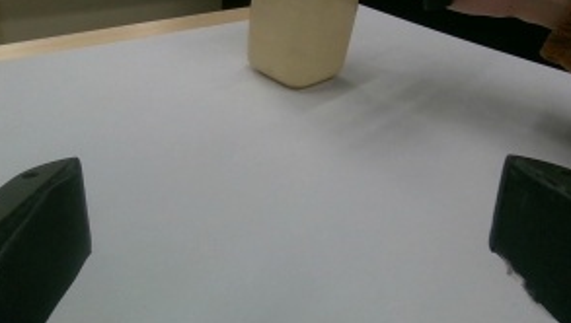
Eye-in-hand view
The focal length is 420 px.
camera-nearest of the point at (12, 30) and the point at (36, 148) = The point at (36, 148).
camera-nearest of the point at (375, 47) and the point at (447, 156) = The point at (447, 156).
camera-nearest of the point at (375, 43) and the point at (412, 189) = The point at (412, 189).
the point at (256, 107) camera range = 37.3 centimetres.
